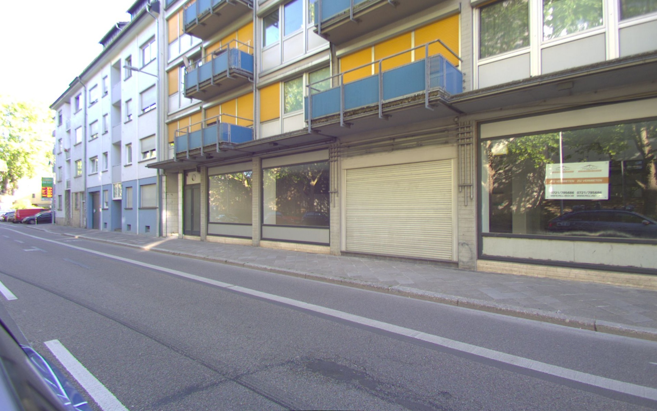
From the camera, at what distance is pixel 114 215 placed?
81.4ft

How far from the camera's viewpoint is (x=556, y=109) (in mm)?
6783

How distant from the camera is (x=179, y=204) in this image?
17.3 metres

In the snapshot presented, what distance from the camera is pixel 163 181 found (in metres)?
18.5

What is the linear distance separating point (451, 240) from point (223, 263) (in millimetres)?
6556

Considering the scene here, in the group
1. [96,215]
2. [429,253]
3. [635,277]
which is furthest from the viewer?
[96,215]

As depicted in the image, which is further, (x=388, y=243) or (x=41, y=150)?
(x=41, y=150)

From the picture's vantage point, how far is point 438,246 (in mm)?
8459

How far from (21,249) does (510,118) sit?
19413 mm

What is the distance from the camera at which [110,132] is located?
2485 cm

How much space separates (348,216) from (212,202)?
8.28 meters

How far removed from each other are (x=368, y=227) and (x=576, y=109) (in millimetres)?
5411

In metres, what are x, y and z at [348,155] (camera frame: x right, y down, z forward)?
(0.75, -1.43, 10.29)

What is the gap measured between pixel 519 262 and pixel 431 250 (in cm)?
197

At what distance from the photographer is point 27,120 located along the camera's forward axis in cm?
7766

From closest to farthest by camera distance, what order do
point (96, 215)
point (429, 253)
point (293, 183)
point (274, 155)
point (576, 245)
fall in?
1. point (576, 245)
2. point (429, 253)
3. point (274, 155)
4. point (293, 183)
5. point (96, 215)

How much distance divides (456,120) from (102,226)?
27.1m

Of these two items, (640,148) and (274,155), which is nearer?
(640,148)

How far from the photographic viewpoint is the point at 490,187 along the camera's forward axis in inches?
323

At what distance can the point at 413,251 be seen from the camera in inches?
352

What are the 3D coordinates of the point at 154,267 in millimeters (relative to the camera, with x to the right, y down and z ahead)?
(-4769, 1730, 9632)

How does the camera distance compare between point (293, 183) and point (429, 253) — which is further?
point (293, 183)

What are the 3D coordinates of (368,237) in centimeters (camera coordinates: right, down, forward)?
(131, 92, 984)
